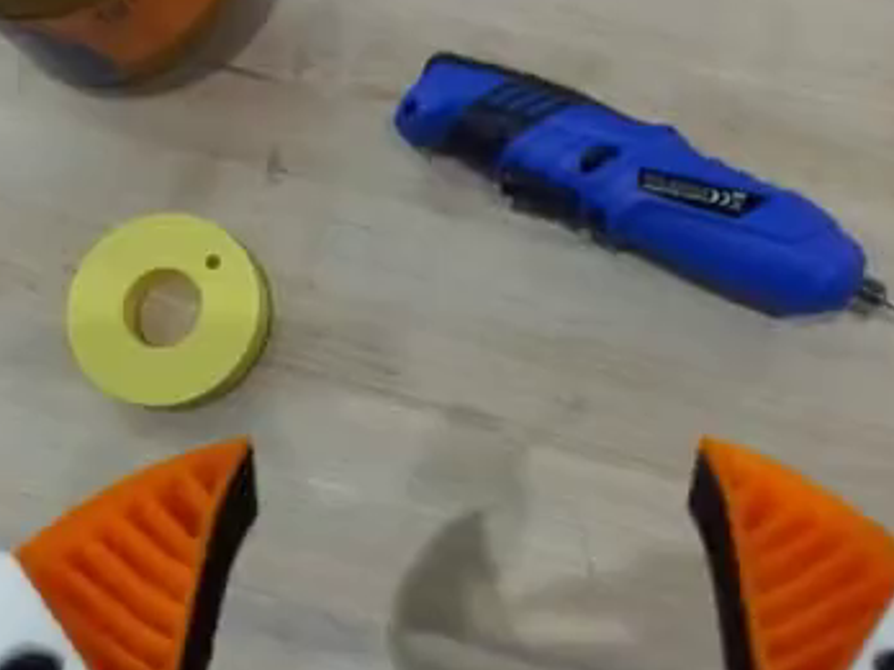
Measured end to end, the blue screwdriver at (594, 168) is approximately 23 centimeters.
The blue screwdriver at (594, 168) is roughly 5 centimeters across.
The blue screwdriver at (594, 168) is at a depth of 40 centimeters.
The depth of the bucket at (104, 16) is 40 centimeters.
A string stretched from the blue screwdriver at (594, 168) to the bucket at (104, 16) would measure 22 centimeters.
